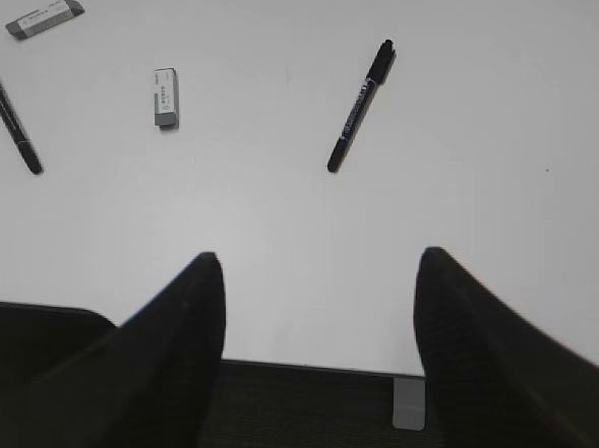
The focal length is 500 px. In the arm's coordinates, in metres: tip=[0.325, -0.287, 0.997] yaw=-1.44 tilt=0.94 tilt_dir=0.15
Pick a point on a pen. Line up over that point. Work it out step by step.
Pen: pixel (378, 71)
Going straight down, the gripper lands at: (329, 395)
Error right in the picture ≈ 0.046 m
Error up in the picture ≈ 0.245 m
Picture right, in the arm's axes = (cos(yaw), sin(yaw)) = (cos(-1.44), sin(-1.44)) = (0.130, -0.991)
Picture up, in the arm's axes = (-sin(yaw), cos(yaw)) = (0.991, 0.130)
Move = error right · picture right + error up · picture up = 0.046 · (0.130, -0.991) + 0.245 · (0.991, 0.130) = (0.249, -0.014) m
Goal = tip + move = (0.325, -0.287) + (0.249, -0.014) = (0.574, -0.301) m
Length of the move = √(0.249² + (-0.014)²) = 0.249 m
Lined up already (within 0.02 m)? 0.249 ≥ 0.02, so no
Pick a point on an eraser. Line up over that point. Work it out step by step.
Eraser: pixel (62, 10)
Going straight down, the gripper lands at: (329, 395)
Error right in the picture ≈ -0.228 m
Error up in the picture ≈ 0.317 m
Picture right, in the arm's axes = (cos(yaw), sin(yaw)) = (cos(-1.44), sin(-1.44)) = (0.130, -0.991)
Picture up, in the arm's axes = (-sin(yaw), cos(yaw)) = (0.991, 0.130)
Move = error right · picture right + error up · picture up = -0.228 · (0.130, -0.991) + 0.317 · (0.991, 0.130) = (0.285, 0.267) m
Goal = tip + move = (0.325, -0.287) + (0.285, 0.267) = (0.610, -0.020) m
Length of the move = √(0.285² + 0.267²) = 0.391 m
Lined up already (within 0.02 m)? 0.391 ≥ 0.02, so no
